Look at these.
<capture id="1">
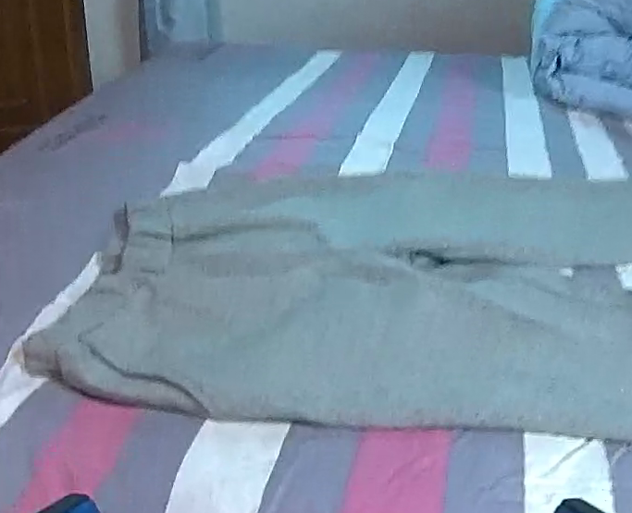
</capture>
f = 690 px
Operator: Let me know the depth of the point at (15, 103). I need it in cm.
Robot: Roughly 230.7 centimetres
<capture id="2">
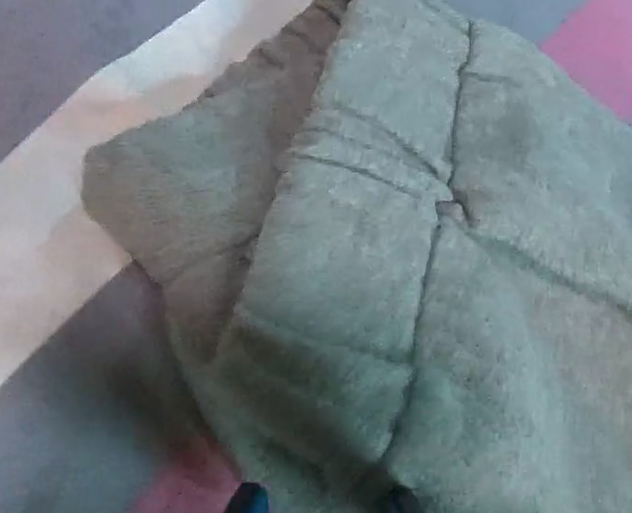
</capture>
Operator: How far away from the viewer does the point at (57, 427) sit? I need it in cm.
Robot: Roughly 16.9 centimetres
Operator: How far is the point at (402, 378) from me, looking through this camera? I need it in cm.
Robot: Roughly 16.5 centimetres
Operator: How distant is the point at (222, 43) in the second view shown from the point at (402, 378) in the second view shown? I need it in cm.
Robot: Roughly 13.7 centimetres
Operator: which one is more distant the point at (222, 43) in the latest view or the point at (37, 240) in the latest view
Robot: The point at (222, 43) in the latest view
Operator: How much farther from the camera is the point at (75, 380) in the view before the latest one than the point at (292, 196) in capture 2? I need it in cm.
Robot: 30.2 centimetres
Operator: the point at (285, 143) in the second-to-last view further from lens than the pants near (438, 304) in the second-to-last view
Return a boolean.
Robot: True
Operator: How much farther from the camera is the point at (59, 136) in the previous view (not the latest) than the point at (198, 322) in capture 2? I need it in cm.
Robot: 86.3 centimetres
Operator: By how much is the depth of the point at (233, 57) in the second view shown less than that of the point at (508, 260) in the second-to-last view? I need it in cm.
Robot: 35.7 centimetres
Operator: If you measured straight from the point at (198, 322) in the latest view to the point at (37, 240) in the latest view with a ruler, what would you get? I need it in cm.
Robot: Roughly 5.5 centimetres
